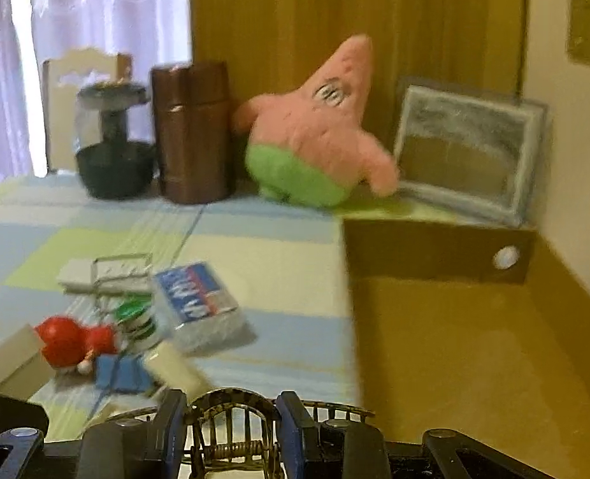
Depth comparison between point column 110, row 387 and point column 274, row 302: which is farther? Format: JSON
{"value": "point column 274, row 302"}
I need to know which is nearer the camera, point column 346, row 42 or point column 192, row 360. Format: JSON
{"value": "point column 192, row 360"}
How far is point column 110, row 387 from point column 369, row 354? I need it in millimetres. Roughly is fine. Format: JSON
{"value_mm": 199}
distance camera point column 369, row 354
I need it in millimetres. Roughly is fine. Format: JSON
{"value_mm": 366}
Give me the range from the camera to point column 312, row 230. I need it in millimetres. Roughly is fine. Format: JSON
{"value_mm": 577}
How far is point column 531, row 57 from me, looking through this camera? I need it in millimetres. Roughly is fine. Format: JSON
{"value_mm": 614}
